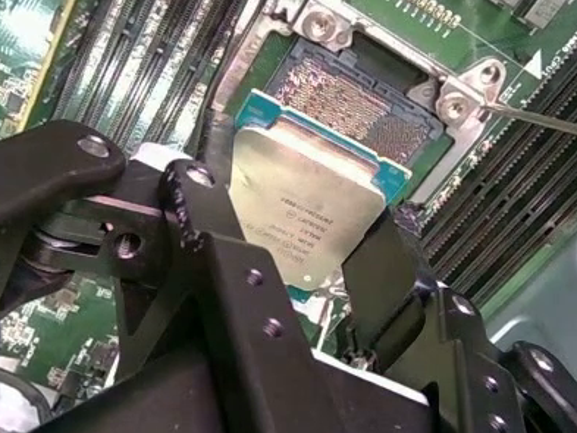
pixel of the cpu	<307, 201>
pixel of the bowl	no bowl visible
